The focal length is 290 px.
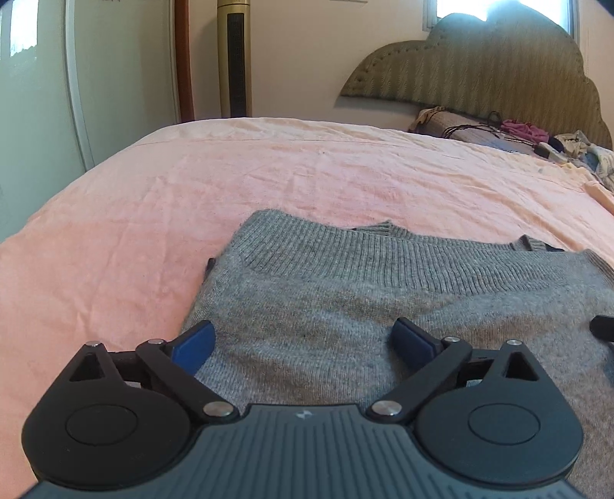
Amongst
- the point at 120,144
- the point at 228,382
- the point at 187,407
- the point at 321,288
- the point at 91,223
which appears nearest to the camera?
the point at 187,407

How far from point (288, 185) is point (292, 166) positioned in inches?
2.19

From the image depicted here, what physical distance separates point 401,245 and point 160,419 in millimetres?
191

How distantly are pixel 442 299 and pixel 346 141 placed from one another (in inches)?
13.89

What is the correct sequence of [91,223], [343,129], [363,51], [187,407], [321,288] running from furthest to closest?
1. [363,51]
2. [343,129]
3. [91,223]
4. [321,288]
5. [187,407]

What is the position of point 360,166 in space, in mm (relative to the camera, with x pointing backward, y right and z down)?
(-349, 74, -113)

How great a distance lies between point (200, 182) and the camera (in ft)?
0.98

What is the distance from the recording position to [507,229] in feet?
0.82

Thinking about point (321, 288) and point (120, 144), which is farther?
point (120, 144)

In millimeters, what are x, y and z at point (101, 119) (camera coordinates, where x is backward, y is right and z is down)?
(-643, -610, -411)

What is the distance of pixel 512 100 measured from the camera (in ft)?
3.36

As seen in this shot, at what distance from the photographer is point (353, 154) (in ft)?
1.27

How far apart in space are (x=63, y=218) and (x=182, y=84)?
1218mm

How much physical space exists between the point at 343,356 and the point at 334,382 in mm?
14

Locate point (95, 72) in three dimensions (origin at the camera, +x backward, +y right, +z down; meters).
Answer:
(-0.548, -0.611, -0.540)

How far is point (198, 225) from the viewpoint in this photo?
0.760 ft

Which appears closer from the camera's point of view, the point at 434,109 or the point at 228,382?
the point at 228,382

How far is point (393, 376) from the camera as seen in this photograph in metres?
0.11

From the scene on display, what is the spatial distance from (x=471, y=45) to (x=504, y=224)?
4.205 feet

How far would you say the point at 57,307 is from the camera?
147 millimetres

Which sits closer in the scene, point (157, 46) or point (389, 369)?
point (389, 369)

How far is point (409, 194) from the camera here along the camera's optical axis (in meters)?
0.30

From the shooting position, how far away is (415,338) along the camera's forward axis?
110mm
